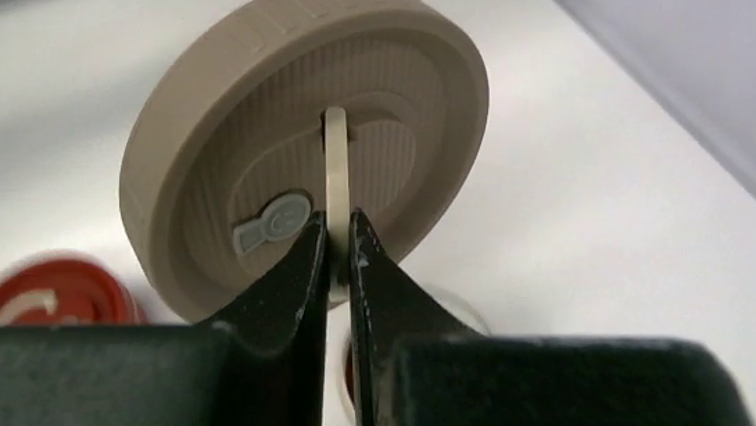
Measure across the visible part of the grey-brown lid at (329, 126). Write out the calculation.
Real size: about 10.2 cm
Edge pixels: (119, 189), (486, 80)
Size in the image = sqrt((486 - 119)^2 + (189 - 80)^2) = 383 px
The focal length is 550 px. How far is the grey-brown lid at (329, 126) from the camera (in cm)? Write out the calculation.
Distance from the camera = focal length * real size / size in the image = 550 * 10.2 / 383 = 14.6 cm
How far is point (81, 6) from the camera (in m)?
0.621
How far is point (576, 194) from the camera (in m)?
0.481
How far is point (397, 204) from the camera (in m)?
0.185
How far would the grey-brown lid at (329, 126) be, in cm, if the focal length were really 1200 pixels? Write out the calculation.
Distance from the camera = focal length * real size / size in the image = 1200 * 10.2 / 383 = 32.0 cm
